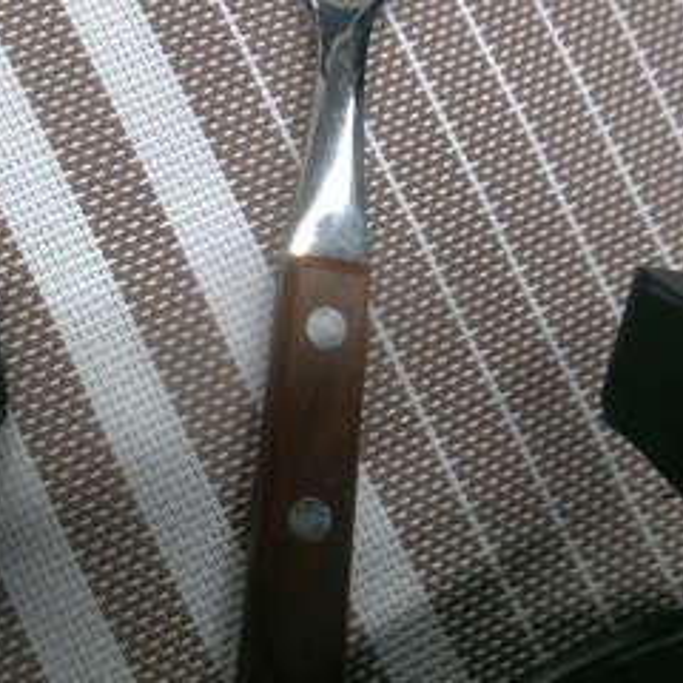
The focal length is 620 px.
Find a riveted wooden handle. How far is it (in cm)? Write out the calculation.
Location: (305, 428)
Edge pixels: (258, 468), (354, 477)
Apparent span = sqrt((354 - 258)**2 + (477 - 468)**2) = 96 px
Real span ~ 1.2 cm
Depth = focal length * real span / apparent span = 620 * 1.2 / 96 = 7.8 cm
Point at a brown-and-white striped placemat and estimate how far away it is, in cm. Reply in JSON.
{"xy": [89, 214], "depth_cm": 9.3}
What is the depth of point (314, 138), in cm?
9.3
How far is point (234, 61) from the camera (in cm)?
9.8
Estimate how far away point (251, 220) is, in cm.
9.6
